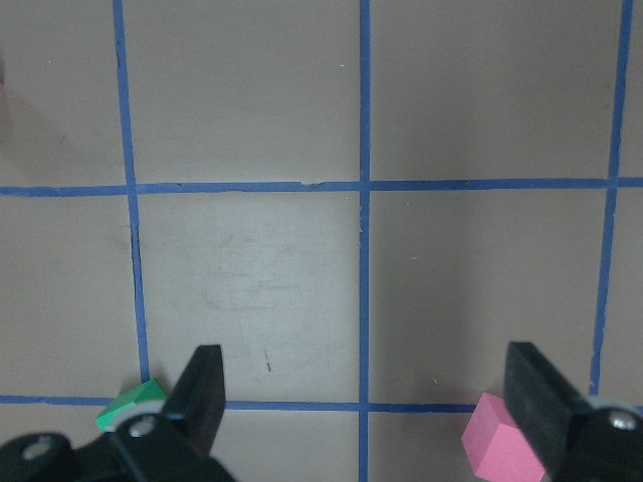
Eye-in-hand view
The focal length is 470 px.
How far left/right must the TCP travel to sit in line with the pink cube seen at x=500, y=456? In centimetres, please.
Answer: 14.3 centimeters to the right.
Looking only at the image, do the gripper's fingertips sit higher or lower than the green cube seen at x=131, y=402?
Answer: Higher.
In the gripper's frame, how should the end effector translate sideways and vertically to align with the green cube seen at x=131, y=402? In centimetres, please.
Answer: 22.0 centimeters to the left; 19.0 centimeters down.
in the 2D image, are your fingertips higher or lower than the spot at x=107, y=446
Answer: Higher.
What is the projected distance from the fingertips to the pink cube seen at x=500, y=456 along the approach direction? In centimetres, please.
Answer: 24.4 centimeters.
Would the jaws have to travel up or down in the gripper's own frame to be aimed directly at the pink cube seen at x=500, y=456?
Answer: Down.
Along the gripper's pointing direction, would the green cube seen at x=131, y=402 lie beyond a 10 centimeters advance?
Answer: Yep.
